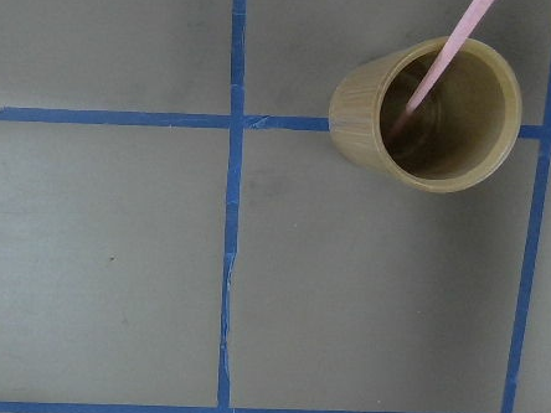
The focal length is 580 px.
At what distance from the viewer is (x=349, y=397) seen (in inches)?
18.83

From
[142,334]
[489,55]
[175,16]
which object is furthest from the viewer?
[142,334]

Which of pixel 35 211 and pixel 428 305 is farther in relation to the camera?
pixel 428 305

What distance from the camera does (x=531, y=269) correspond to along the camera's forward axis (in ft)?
1.553

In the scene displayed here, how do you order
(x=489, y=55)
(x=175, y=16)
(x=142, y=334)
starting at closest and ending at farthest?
(x=489, y=55) < (x=175, y=16) < (x=142, y=334)

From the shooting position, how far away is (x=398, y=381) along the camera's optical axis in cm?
48.0

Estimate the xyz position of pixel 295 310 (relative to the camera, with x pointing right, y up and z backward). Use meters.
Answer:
(0.016, -0.084, -0.462)

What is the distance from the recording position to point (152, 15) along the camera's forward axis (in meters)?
0.416

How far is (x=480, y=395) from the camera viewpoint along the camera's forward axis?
19.21 inches

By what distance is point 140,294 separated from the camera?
449 mm

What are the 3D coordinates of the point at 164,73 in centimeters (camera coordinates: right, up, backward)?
(-8.2, 9.7, -42.3)

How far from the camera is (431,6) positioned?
43.4cm

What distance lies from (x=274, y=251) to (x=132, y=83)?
0.546ft

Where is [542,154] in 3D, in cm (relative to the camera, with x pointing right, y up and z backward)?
(20.3, 3.9, -45.8)

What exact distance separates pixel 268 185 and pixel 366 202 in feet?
0.253

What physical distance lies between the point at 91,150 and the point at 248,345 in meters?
0.197

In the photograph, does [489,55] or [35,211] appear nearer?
[489,55]

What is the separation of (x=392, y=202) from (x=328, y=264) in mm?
69

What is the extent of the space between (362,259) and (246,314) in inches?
4.01

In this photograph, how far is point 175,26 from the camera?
419 millimetres

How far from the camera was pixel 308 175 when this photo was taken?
445 millimetres

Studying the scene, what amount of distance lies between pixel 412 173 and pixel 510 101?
0.082 metres

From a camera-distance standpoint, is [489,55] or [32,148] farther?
[32,148]
